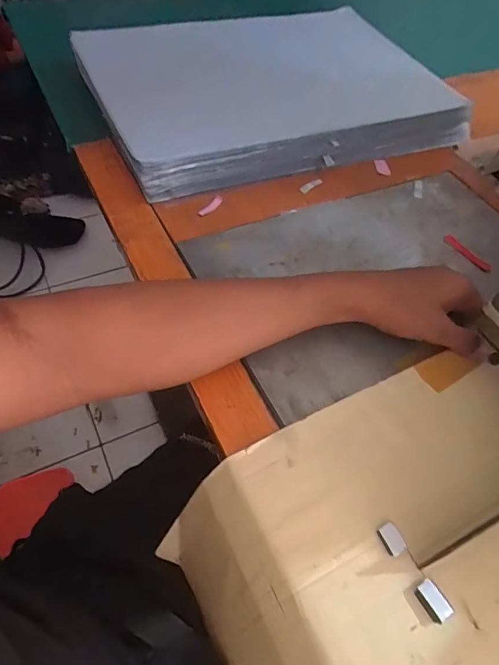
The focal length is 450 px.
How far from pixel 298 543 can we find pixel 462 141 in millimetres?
618

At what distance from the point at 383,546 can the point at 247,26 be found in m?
0.784

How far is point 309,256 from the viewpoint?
491 mm

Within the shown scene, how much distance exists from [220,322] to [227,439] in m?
0.094

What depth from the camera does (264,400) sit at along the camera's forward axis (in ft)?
1.244

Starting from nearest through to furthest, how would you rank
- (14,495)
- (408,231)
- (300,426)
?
(300,426) → (408,231) → (14,495)

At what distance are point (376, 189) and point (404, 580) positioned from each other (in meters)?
0.457

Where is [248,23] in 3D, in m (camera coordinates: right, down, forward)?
(-0.002, -0.504, 0.735)

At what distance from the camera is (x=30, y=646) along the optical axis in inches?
9.83

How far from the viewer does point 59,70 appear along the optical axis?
0.799 meters

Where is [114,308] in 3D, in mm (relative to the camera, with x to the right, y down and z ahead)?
(-102, -18, 337)

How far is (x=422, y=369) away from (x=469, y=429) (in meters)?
0.063

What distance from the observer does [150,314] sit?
34.7cm

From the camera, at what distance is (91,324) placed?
32.7 cm

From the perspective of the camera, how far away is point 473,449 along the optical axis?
364mm

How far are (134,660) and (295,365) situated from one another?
0.247 meters

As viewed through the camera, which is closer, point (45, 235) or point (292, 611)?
point (292, 611)

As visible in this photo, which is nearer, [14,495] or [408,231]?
[408,231]

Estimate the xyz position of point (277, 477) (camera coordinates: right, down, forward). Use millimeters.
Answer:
(21, 110, 336)

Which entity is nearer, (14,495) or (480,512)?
(480,512)

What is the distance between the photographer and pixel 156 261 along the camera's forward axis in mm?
477

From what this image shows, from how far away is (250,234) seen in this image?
0.506m

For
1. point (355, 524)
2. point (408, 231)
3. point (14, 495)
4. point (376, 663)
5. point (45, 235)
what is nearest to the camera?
point (376, 663)
